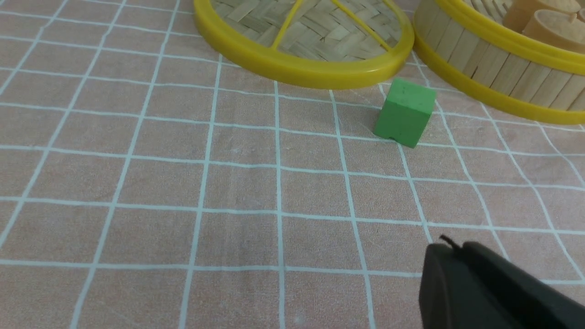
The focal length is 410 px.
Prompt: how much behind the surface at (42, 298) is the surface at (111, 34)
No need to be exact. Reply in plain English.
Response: The gap is 6 inches.

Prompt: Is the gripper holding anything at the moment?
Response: No, the dark gripper part in the bottom right corner doesn't appear to be holding anything.

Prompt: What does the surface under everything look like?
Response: It is a greyish-brown surface with a grid of pale lines across it.

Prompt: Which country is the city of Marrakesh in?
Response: Marrakesh is in Morocco.

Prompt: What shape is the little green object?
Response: It is a block shaped roughly like a cube.

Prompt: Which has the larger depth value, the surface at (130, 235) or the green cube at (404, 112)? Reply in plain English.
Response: It would be the green cube at (404, 112).

